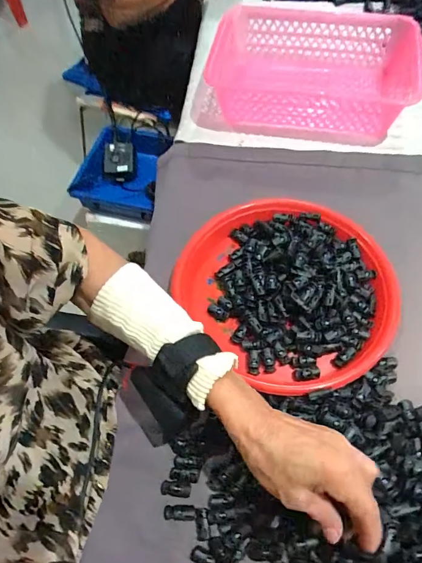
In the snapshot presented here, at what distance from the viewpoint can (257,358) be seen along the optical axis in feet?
1.41

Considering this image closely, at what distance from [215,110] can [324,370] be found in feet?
1.52

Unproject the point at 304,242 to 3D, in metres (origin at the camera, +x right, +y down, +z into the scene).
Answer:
(0.117, -0.047, 0.489)

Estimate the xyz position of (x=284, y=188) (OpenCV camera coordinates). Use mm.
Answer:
(109, -138, 594)

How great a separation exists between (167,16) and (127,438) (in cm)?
83.6

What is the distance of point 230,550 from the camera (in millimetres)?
333

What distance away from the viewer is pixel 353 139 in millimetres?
635

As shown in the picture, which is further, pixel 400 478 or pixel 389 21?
pixel 389 21

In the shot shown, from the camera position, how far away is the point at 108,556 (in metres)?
0.34

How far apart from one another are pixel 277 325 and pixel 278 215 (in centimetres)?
16.2

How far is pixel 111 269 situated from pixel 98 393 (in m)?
0.16

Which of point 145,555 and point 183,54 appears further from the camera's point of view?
point 183,54

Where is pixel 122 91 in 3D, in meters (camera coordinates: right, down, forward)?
(-0.238, -0.504, 1.075)

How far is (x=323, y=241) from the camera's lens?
19.42 inches

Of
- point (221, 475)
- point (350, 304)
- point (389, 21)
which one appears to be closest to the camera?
point (221, 475)

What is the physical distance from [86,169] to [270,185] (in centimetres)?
59.8

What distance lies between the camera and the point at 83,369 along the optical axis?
417mm

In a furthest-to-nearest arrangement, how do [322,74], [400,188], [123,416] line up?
[322,74] > [400,188] > [123,416]

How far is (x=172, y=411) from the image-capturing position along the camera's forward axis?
0.34 meters

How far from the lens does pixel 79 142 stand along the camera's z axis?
2121mm

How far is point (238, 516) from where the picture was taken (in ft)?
1.14

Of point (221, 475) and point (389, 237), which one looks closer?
point (221, 475)

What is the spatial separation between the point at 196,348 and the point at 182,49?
2.598 feet
